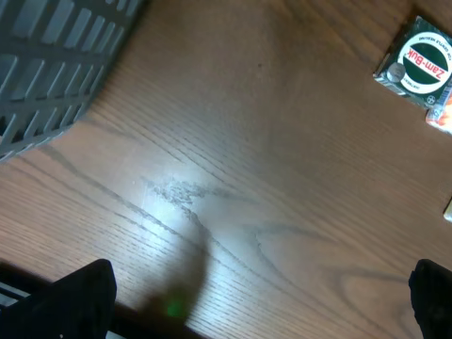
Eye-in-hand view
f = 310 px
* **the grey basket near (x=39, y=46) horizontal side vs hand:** left
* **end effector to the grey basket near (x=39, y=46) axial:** 108 millimeters
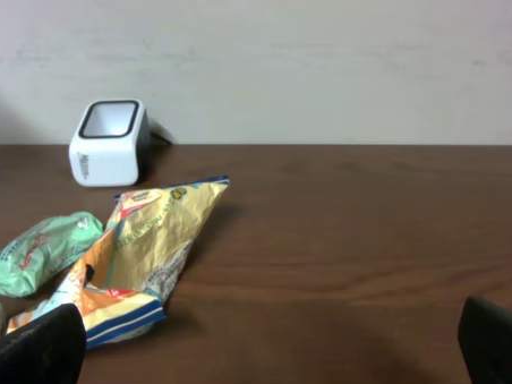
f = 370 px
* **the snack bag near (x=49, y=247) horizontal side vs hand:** left
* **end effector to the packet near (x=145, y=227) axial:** 206 millimeters
